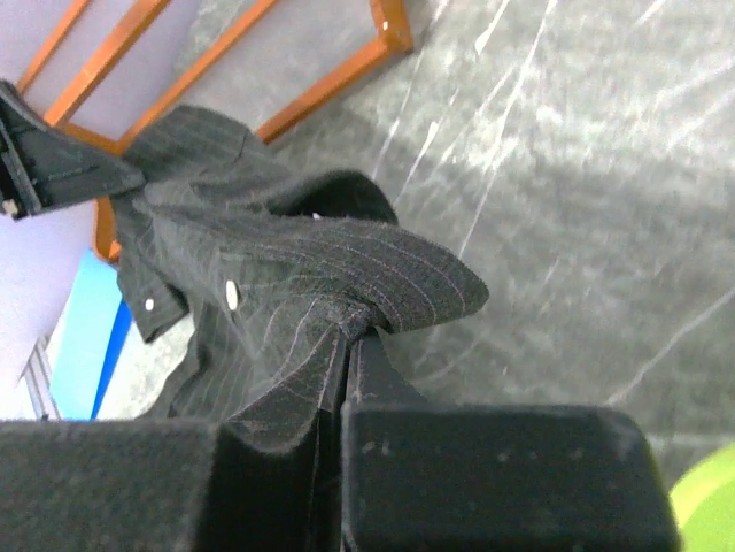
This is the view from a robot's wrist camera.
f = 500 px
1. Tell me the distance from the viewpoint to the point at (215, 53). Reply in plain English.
Looking through the camera, the point at (215, 53) is about 24.1 in away.
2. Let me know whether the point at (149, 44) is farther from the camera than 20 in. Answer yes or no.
yes
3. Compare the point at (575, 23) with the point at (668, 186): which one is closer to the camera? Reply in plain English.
Comparing the point at (575, 23) with the point at (668, 186), the nearer to the camera is the point at (668, 186).
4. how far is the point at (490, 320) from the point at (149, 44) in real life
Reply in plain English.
The vector from the point at (149, 44) to the point at (490, 320) has a length of 25.1 in.
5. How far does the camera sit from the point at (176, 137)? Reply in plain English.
In this image, the depth of the point at (176, 137) is roughly 16.1 in.
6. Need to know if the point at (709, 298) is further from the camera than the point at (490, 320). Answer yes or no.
no
